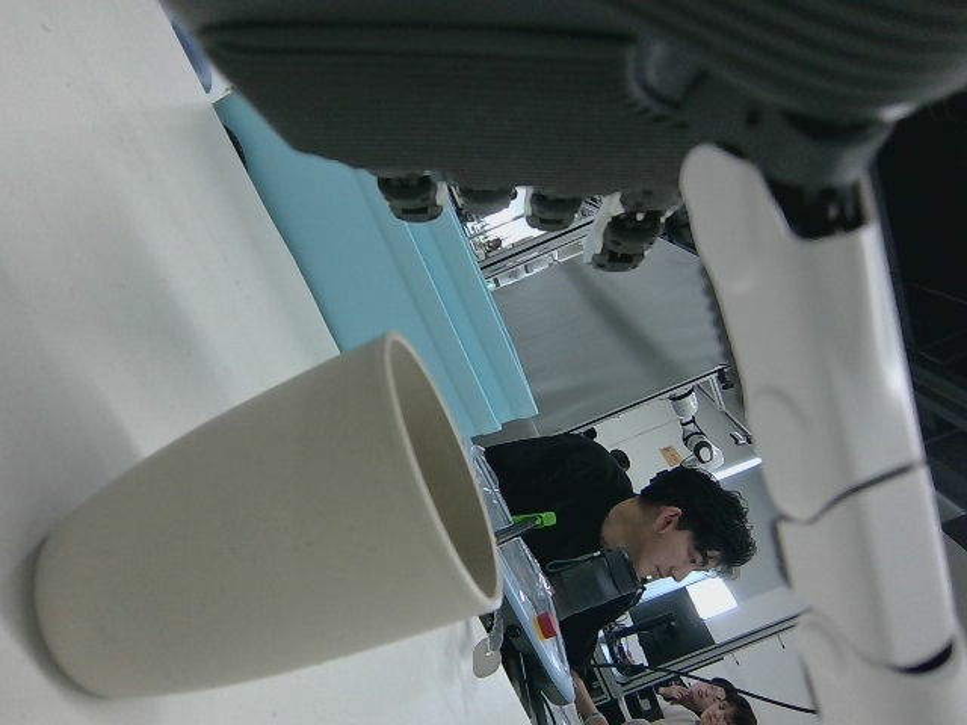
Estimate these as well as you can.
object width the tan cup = 0.065m
